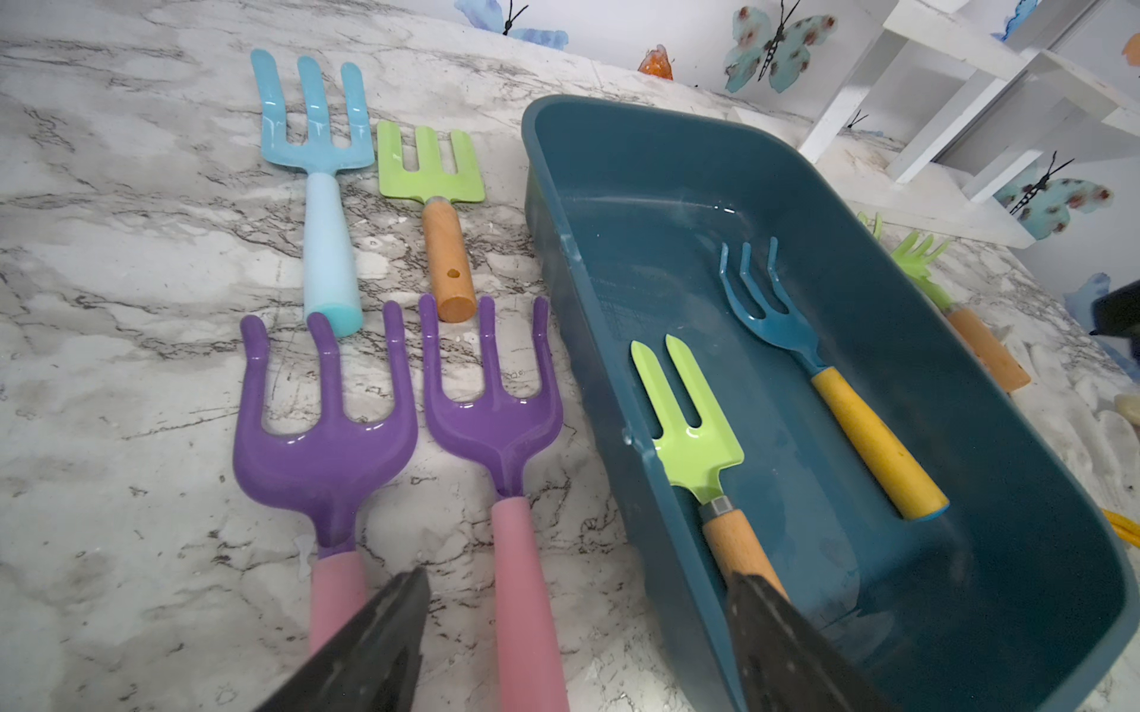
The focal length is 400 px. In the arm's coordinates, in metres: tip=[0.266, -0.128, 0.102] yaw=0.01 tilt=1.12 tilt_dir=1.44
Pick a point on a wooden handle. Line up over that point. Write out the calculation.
Wooden handle: at (449, 265)
Going straight down, the gripper lands at: (521, 619)
Error right in the image ≈ -0.054 m
Error up in the image ≈ 0.156 m
Image right, in the arm's axes = (cos(yaw), sin(yaw)) = (cos(0.01), sin(0.01)) = (1.000, 0.010)
Image up, in the arm's axes = (-sin(yaw), cos(yaw)) = (-0.010, 1.000)
Move = error right × image right + error up × image up = -0.054 × (1.000, 0.010) + 0.156 × (-0.010, 1.000) = (-0.056, 0.155) m
Goal = tip + move = (0.266, -0.128) + (-0.056, 0.155) = (0.210, 0.027) m
Length of the move = √((-0.056)² + 0.155²) = 0.165 m
Lined up to begin with (within 0.02 m)? 0.165 ≥ 0.02, so no
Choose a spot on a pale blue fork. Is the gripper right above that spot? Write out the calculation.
Pale blue fork: at (326, 248)
Going straight down, the gripper lands at: (521, 619)
Error right in the image ≈ -0.115 m
Error up in the image ≈ 0.151 m
Image right, in the arm's axes = (cos(yaw), sin(yaw)) = (cos(0.01), sin(0.01)) = (1.000, 0.010)
Image up, in the arm's axes = (-sin(yaw), cos(yaw)) = (-0.010, 1.000)
Move = error right × image right + error up × image up = -0.115 × (1.000, 0.010) + 0.151 × (-0.010, 1.000) = (-0.117, 0.150) m
Goal = tip + move = (0.266, -0.128) + (-0.117, 0.150) = (0.149, 0.022) m
Length of the move = √((-0.117)² + 0.150²) = 0.190 m
Lined up (within 0.02 m)? 0.190 ≥ 0.02, so no
